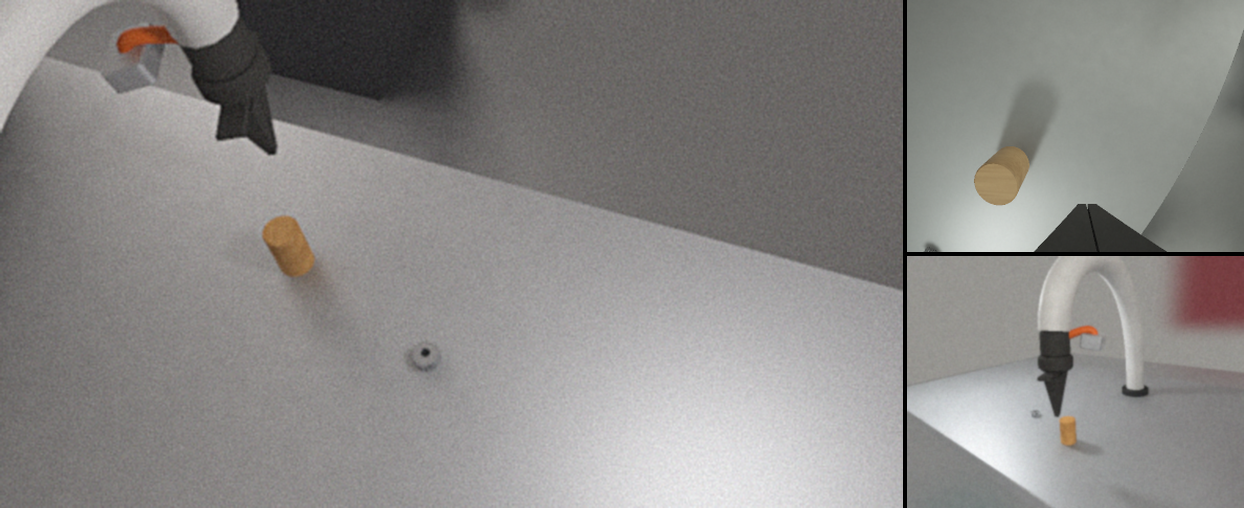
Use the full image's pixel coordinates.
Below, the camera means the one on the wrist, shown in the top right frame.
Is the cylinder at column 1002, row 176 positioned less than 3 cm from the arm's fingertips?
no
